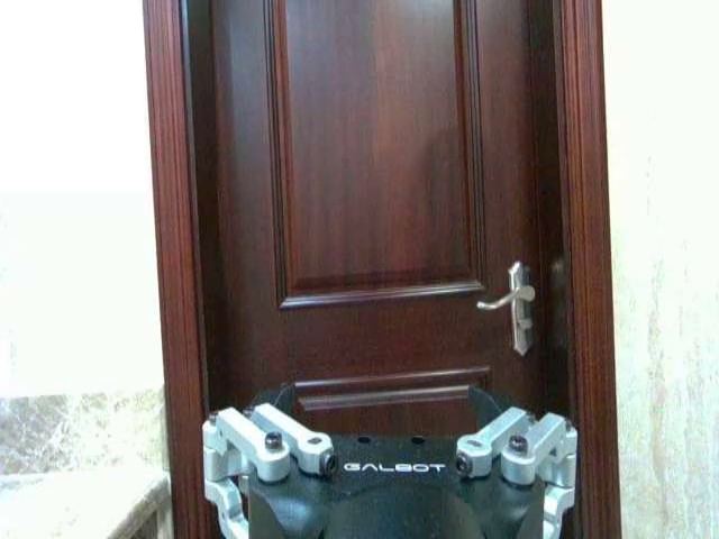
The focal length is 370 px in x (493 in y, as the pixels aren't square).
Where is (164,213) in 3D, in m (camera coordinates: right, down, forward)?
(-0.407, -0.088, 0.744)

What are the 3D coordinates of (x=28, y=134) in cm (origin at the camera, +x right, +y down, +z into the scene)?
(-71.0, -21.7, 77.6)

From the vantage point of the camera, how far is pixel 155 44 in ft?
2.451

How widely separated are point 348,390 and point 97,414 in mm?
525

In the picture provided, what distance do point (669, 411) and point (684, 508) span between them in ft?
0.474

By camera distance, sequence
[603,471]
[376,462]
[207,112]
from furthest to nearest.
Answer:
1. [207,112]
2. [603,471]
3. [376,462]

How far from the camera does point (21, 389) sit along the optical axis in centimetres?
78.0

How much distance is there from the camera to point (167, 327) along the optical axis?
2.437 feet

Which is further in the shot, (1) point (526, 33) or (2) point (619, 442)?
(1) point (526, 33)

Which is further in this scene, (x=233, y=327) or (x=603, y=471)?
(x=233, y=327)

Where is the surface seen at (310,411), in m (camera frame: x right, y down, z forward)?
(-0.124, 0.236, 0.833)

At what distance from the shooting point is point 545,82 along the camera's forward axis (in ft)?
2.523

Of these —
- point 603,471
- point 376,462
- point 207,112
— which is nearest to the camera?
point 376,462

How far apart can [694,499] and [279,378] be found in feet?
2.839

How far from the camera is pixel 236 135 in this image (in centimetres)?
83.8

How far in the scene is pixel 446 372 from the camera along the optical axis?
2.713ft

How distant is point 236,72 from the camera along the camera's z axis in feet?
2.749

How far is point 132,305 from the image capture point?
775 millimetres

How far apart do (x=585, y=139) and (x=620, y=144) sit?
3.76 inches

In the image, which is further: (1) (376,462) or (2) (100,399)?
(2) (100,399)

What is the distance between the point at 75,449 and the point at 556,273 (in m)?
1.030

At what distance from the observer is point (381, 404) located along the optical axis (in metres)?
0.832

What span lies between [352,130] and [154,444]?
65.4 centimetres
